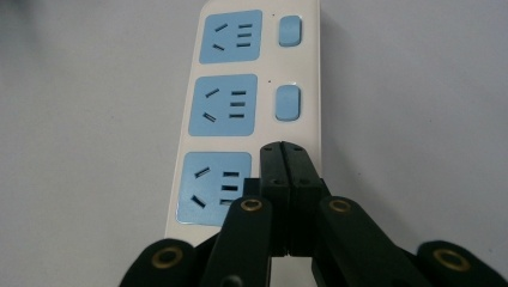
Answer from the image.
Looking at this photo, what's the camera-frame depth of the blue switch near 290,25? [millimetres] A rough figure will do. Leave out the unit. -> 137
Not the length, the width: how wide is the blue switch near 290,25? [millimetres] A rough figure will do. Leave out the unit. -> 11
